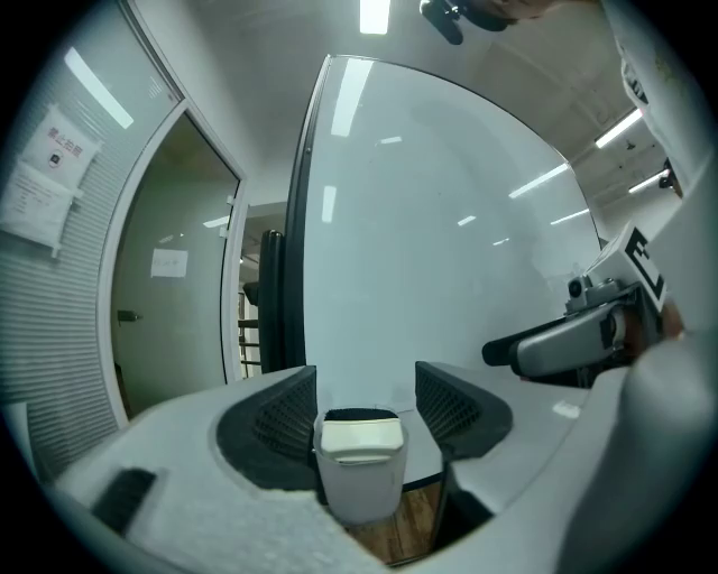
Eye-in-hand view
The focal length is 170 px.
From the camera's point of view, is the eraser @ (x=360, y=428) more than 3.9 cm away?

yes

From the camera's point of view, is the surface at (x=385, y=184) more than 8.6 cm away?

yes

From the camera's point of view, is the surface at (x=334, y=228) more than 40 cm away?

no

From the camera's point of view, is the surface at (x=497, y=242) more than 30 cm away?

no

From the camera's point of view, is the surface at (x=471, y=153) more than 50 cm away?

no

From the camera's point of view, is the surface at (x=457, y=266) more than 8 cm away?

yes

